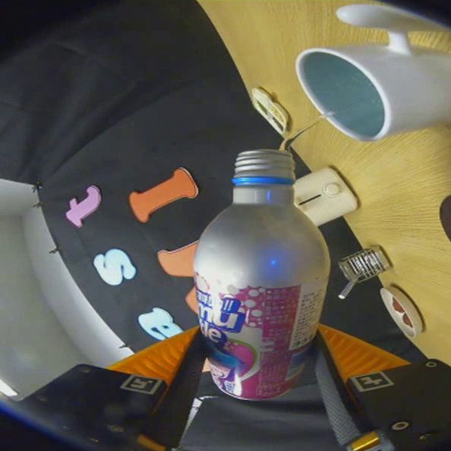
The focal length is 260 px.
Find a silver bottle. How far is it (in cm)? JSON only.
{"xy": [261, 263], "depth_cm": 9.5}
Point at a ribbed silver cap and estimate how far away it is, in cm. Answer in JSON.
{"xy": [264, 162], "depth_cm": 10.0}
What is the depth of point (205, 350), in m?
0.127
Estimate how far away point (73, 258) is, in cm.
108.0
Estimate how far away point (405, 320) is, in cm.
49.6
